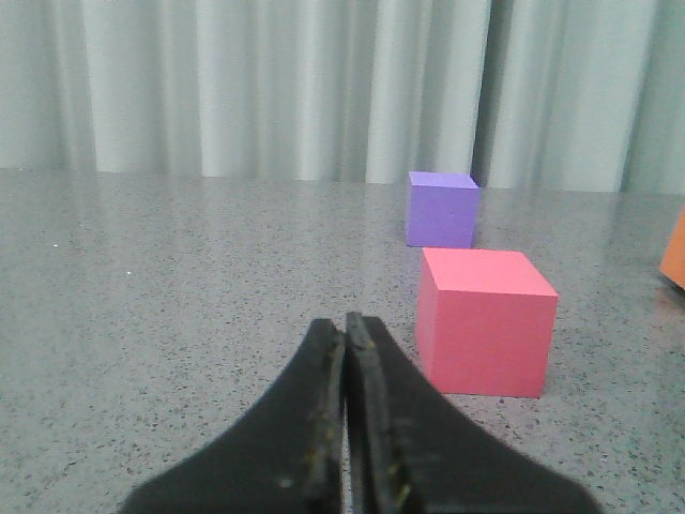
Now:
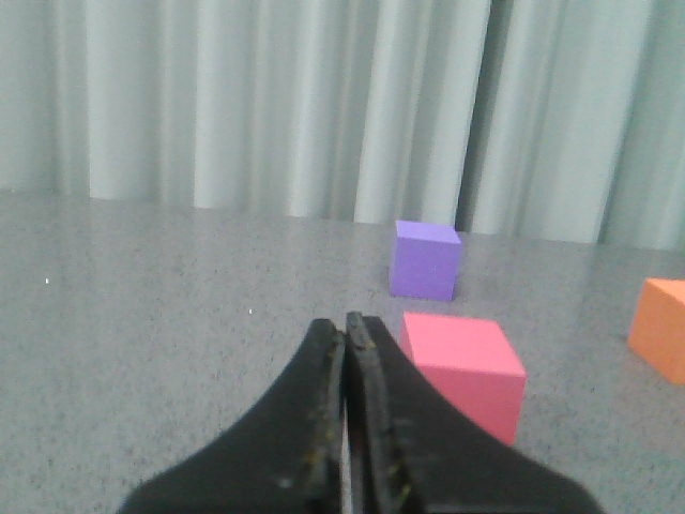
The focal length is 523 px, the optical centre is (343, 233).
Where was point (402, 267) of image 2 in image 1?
[419, 215]
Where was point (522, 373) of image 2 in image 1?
[554, 295]
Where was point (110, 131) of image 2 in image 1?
[113, 102]
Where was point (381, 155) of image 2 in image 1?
[390, 112]
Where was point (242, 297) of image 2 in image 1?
[255, 252]
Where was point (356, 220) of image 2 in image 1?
[368, 181]
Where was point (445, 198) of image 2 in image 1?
[459, 154]
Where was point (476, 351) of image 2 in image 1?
[503, 274]
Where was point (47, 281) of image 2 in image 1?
[56, 245]
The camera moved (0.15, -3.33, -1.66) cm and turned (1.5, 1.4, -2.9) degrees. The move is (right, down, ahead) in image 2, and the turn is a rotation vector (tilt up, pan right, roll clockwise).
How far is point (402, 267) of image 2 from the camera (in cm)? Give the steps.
Match in image 1: (419, 215)
Lens distortion: small
Corrected for the turn = (419, 215) rotated by (-1.5, -1.4, 2.9) degrees = (406, 232)
Parallax in y = 232 - 267 = -35 px
Pixels from centre = 232 - 233 = -1 px
Depth = (focal length * move down - pixels from centre * move ahead) / parallax = (523 * (-3.33) - (-1) * (-1.66)) / (-35) = (-1741.59 - 1.66) / (-35) = -1743.25 / (-35) = 49.8 cm
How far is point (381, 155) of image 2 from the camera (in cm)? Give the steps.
Match in image 1: (390, 112)
Lens distortion: small
Corrected for the turn = (390, 112) rotated by (-1.5, -1.4, 2.9) degrees = (383, 129)
Parallax in y = 129 - 155 = -26 px
Pixels from centre = 129 - 233 = -104 px
Depth = (focal length * move down - pixels from centre * move ahead) / parallax = (523 * (-3.33) - (-104) * (-1.66)) / (-26) = (-1741.59 - 172.64) / (-26) = -1914.23 / (-26) = 73.6 cm
